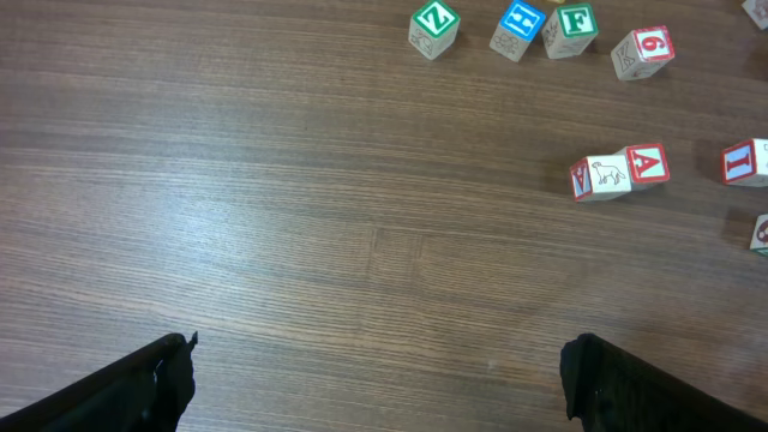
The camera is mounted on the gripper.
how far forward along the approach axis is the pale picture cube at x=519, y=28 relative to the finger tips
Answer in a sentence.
That'd be 28.5 cm.
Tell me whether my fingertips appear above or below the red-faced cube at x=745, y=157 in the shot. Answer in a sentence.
The fingertips appear below the red-faced cube at x=745, y=157 in the shot.
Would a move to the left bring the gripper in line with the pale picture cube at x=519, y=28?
No.
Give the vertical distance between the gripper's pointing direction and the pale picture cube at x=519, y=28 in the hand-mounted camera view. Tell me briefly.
7.1 cm up.
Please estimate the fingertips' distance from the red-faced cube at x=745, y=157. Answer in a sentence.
I estimate 36.2 cm.
